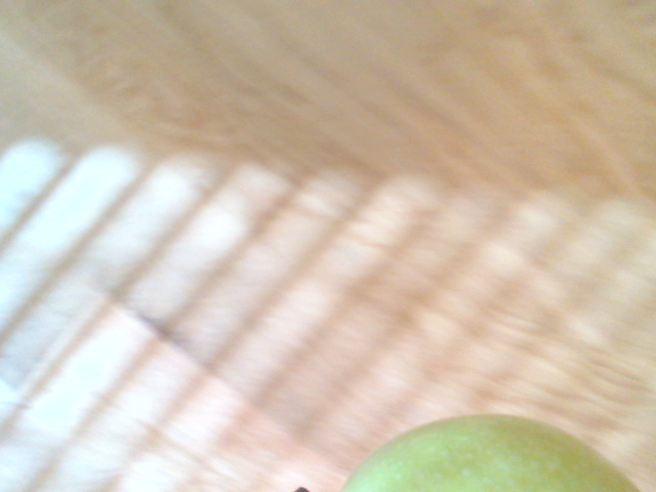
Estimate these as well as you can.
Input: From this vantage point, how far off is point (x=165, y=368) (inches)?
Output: I'd say 10.2 in.
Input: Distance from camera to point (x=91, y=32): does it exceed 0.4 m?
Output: No
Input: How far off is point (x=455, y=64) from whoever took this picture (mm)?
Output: Close to 256 mm.
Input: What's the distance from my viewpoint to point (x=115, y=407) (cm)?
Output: That's 25.8 cm.
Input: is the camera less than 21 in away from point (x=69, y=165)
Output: Yes
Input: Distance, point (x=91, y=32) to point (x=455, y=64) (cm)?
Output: Just about 14.8 cm.
